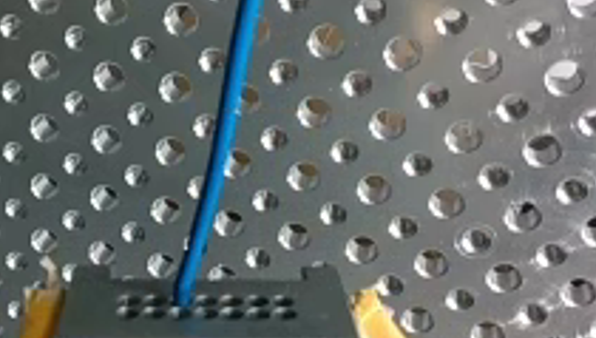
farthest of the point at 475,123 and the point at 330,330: the point at 475,123
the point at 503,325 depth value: 26 cm
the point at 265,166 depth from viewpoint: 25 cm
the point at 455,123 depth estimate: 24 cm
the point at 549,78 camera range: 23 cm
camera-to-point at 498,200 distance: 24 cm
